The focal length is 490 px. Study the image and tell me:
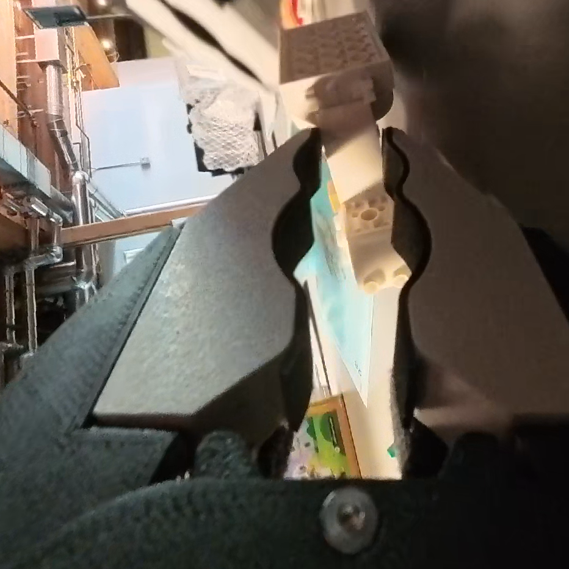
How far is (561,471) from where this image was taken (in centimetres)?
6.0

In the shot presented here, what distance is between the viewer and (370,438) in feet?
1.190

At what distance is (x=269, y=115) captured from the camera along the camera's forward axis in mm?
594

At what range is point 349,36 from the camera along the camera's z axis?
5.66 inches

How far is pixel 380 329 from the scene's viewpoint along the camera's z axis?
25.9 centimetres

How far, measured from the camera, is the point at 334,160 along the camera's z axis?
0.141 meters

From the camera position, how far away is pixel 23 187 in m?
4.817

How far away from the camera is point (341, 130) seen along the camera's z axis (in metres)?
0.134

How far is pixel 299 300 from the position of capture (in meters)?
0.083
